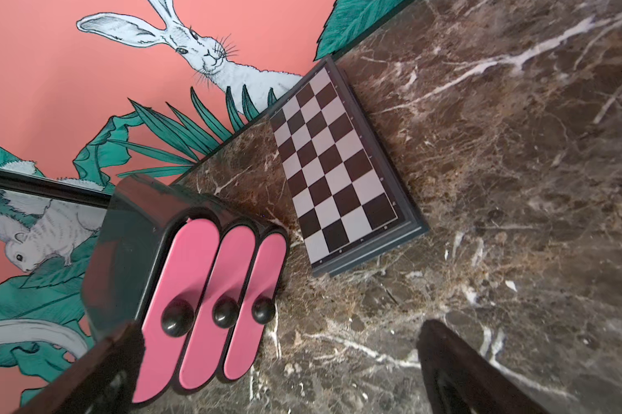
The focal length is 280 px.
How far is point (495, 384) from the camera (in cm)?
6.5
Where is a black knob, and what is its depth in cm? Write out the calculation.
Location: (177, 317)
Edge pixels: (165, 309), (190, 328)
Size in the image = sqrt((190 - 165)^2 + (328 - 309)^2) = 31 px
Physical size ≈ 3.1 cm
Depth = focal length * physical size / size in the image = 280 * 3.1 / 31 = 28.0 cm
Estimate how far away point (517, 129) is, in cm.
25.0
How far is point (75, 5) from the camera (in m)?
0.352
